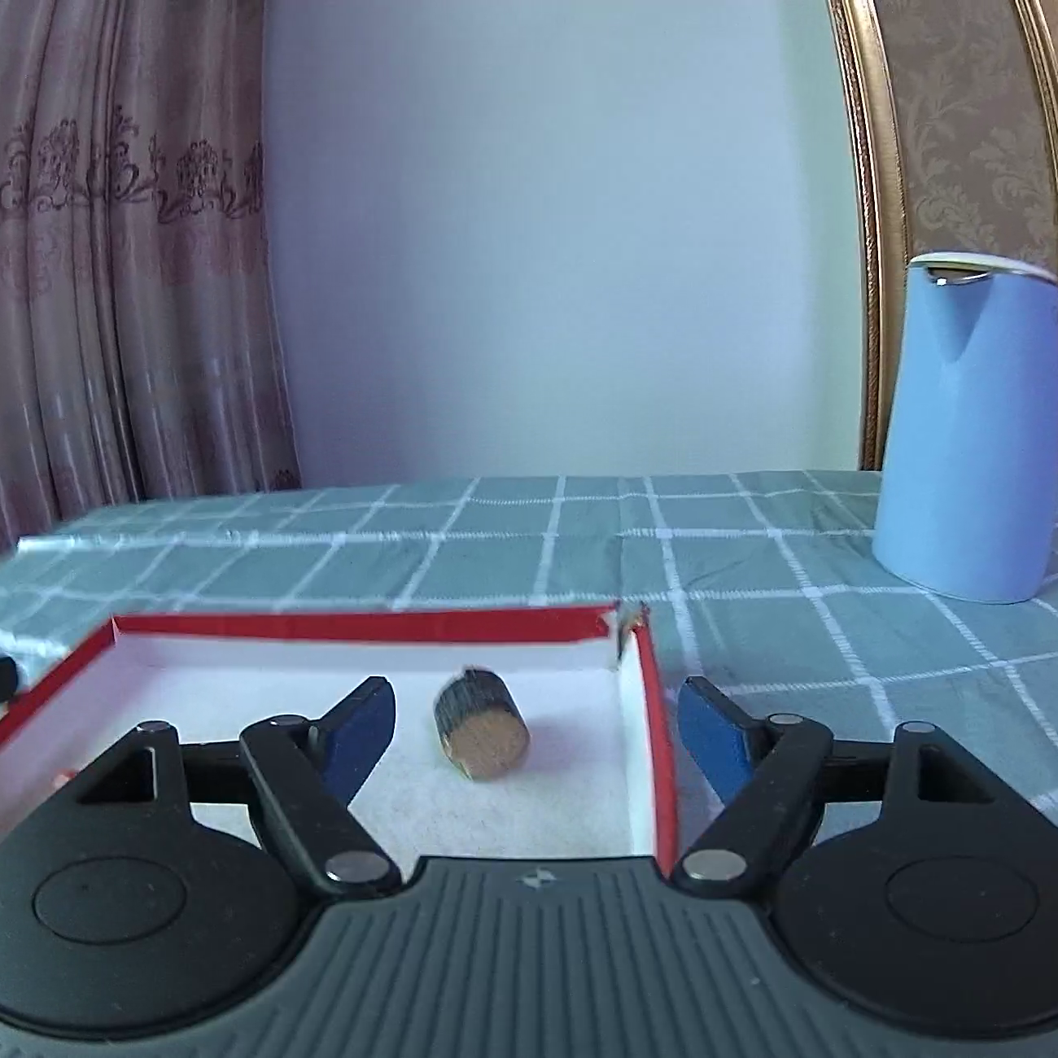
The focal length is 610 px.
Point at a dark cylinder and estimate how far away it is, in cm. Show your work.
Location: (481, 735)
Opposite edges: (454, 679), (503, 776)
Apparent size = √((503 - 454)² + (776 - 679)²) = 109 px
Actual size ≈ 4.5 cm
Distance = focal length × actual size / apparent size = 610 × 4.5 / 109 = 25.2 cm
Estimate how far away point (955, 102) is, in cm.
58.3
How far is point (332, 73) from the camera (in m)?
0.996
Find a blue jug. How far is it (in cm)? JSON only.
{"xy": [967, 441], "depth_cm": 32.0}
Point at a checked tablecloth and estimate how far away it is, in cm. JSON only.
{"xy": [828, 652], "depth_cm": 30.6}
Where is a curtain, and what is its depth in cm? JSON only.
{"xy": [97, 286], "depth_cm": 82.3}
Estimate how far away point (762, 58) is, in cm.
75.2
